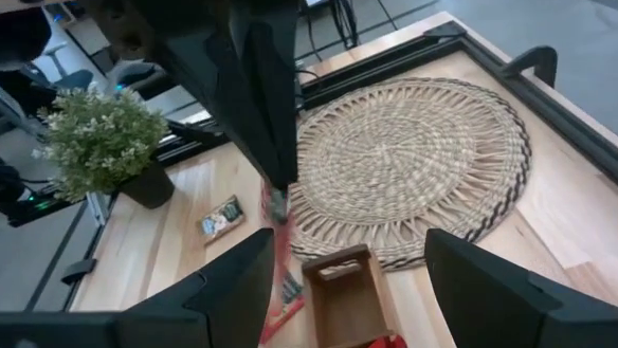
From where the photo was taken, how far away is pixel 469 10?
245.2 centimetres

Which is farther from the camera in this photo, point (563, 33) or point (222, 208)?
point (563, 33)

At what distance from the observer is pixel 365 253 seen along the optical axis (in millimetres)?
330

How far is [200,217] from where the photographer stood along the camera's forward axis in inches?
21.84

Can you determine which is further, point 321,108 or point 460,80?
point 321,108

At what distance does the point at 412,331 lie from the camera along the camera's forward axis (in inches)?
12.55

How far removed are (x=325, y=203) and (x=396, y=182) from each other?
0.10m

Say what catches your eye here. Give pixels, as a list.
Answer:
- sachet [279,266]

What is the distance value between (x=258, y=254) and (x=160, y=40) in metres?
0.07

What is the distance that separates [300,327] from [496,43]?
2.24 metres

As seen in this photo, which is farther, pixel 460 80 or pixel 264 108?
pixel 460 80

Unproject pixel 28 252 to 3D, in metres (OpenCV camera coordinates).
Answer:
(-1.931, 0.539, 2.380)

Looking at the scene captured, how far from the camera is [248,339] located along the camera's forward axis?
3.11 inches

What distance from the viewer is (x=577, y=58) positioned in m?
1.71

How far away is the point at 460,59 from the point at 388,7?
271.0cm

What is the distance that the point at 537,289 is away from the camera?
6.5 cm

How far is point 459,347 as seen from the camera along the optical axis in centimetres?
8.5

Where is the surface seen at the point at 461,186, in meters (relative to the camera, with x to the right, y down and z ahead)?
(0.182, 0.015, 0.404)
